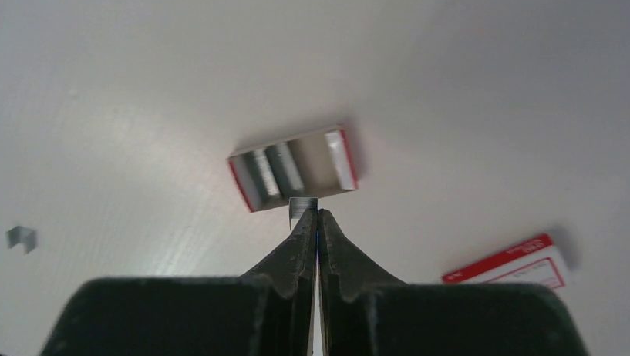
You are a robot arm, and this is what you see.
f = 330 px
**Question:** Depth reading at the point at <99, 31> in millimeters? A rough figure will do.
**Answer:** 175

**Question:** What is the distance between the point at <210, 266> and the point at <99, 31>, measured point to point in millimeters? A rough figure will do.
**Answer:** 159

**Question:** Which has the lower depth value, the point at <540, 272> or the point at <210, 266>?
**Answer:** point at <540, 272>

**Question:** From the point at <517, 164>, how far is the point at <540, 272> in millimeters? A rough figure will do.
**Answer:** 70

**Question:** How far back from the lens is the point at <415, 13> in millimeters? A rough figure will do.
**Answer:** 155

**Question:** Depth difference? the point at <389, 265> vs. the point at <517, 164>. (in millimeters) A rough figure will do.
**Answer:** 39

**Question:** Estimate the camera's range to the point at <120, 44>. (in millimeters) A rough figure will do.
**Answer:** 177

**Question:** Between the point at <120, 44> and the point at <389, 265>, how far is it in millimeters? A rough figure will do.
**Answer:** 205

